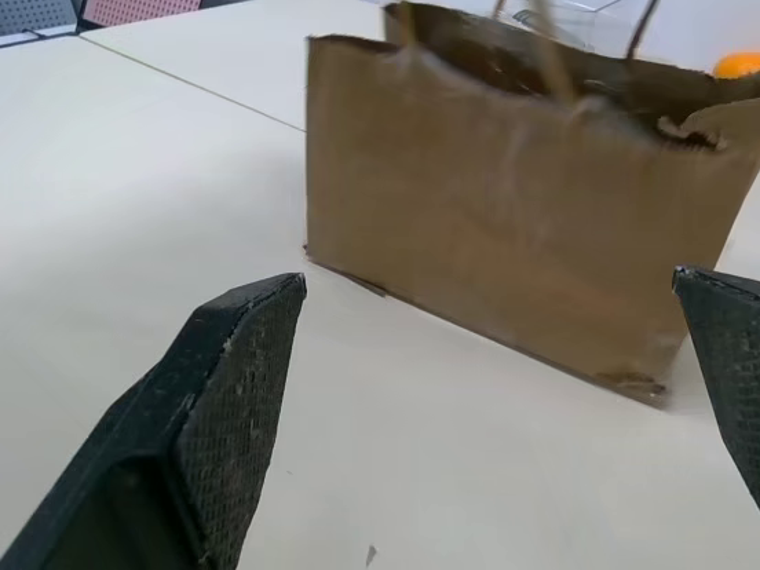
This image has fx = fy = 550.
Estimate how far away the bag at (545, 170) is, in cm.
24.9
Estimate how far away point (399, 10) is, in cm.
25.1
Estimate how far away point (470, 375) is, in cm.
27.0
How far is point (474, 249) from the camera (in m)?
0.269
